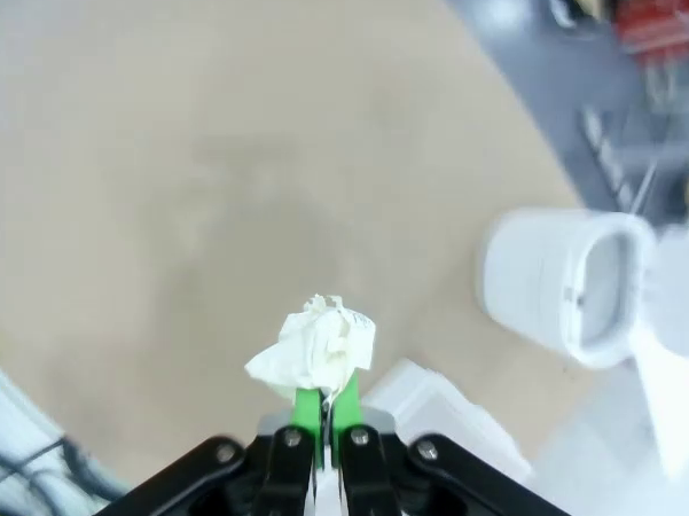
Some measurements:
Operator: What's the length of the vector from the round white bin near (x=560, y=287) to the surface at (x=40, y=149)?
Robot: 46.6cm.
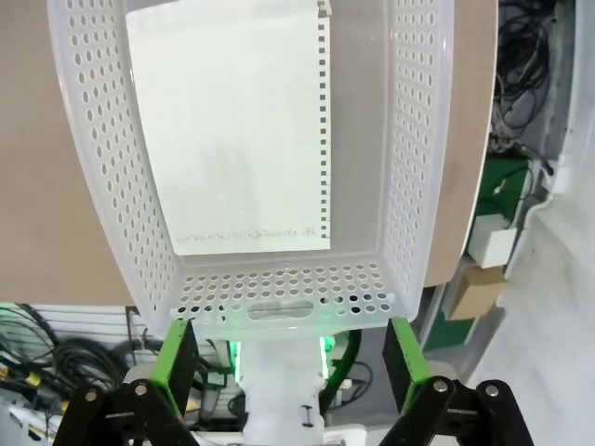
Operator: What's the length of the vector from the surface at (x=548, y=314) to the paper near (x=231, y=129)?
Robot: 153.1cm.
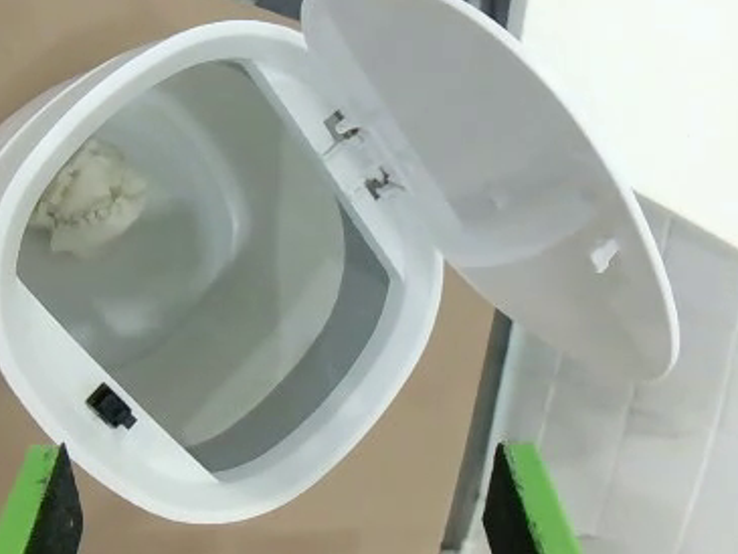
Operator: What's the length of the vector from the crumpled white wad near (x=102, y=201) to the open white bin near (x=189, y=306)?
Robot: 6.5cm.
